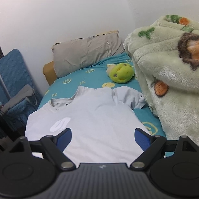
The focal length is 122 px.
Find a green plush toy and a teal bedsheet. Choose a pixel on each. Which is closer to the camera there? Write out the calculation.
Green plush toy: pixel (121, 72), depth ≈ 63.0 cm
Teal bedsheet: pixel (81, 78), depth ≈ 88.6 cm
Compare the depths: 63.0 < 88.6
Closer to the camera: green plush toy
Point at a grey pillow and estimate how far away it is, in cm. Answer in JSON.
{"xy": [88, 49], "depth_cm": 103.0}
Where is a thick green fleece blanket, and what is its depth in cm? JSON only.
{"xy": [183, 85], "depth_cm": 18.7}
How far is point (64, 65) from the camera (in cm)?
106.1
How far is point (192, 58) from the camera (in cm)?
18.6
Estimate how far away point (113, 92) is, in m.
0.508
